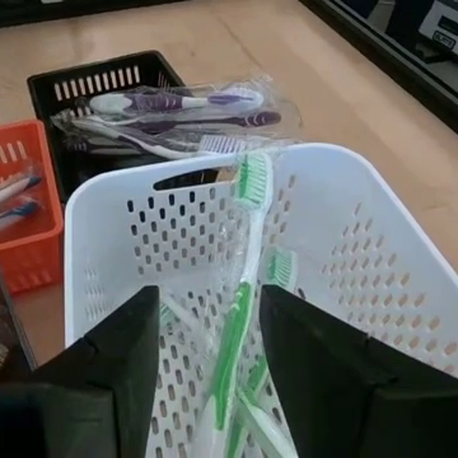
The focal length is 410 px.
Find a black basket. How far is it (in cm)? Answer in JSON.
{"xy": [60, 88], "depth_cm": 33.9}
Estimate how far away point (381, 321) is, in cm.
19.7
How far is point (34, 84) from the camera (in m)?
0.325
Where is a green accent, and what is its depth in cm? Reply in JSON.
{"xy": [235, 326], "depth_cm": 17.5}
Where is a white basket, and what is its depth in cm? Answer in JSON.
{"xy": [379, 279], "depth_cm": 19.6}
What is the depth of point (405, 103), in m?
0.377
